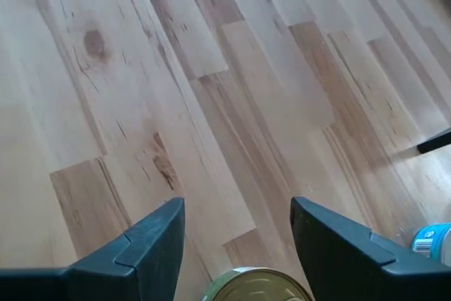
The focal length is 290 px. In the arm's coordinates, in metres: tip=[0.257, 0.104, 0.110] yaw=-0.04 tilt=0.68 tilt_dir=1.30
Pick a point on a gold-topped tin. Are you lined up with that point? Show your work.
Gold-topped tin: pixel (263, 297)
Spot straight below the gripper: (198, 230)
Offset right in the picture ≈ 0.041 m
Offset up in the picture ≈ -0.044 m
Picture right, in the arm's axes = (cos(yaw), sin(yaw)) = (cos(-0.04), sin(-0.04)) = (0.999, -0.040)
Picture up, in the arm's axes = (-sin(yaw), cos(yaw)) = (0.040, 0.999)
Move = offset right · picture right + offset up · picture up = 0.041 · (0.999, -0.040) + (-0.044) · (0.040, 0.999) = (0.039, -0.046) m
New position = tip + move = (0.257, 0.104) + (0.039, -0.046) = (0.296, 0.058) m
Length of the move = √(0.039² + (-0.046)²) = 0.060 m
Lined up (within 0.02 m)? 0.060 ≥ 0.02, so no
